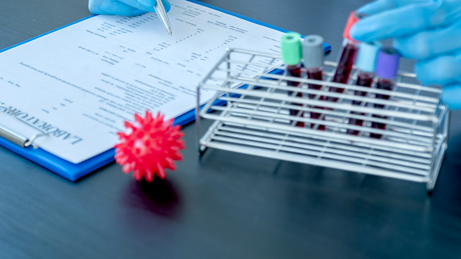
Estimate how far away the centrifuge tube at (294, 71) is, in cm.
83.2
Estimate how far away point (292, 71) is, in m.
0.824
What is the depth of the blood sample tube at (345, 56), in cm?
81.6
